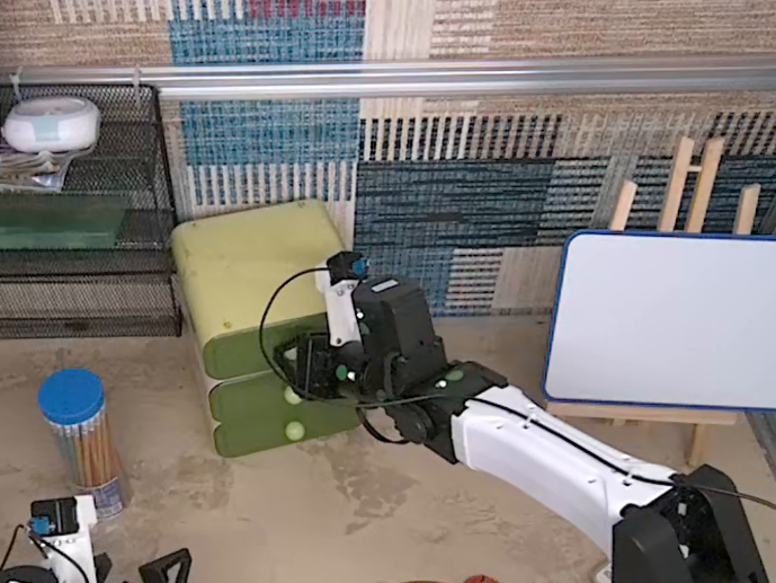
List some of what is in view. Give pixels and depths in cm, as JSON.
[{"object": "white oval device", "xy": [47, 125], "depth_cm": 87.9}, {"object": "blue framed whiteboard", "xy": [734, 323], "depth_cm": 97.6}, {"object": "black wire shelf rack", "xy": [88, 259], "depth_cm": 118.0}]
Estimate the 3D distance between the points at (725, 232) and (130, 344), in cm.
76.7
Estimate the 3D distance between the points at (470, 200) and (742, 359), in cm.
38.3
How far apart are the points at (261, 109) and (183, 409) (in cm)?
40.5
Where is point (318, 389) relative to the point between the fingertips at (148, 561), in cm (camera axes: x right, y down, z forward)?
16.5, -16.6, 2.9
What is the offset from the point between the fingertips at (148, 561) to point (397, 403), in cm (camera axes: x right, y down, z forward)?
23.1, -15.2, -7.9
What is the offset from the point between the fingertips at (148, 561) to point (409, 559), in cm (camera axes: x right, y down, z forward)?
27.6, 3.0, 17.6
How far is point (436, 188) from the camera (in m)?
1.113
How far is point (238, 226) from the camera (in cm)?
103.9
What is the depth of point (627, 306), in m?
0.959
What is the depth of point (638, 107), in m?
1.019
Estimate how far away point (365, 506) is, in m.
1.049
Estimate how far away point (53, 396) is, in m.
0.896
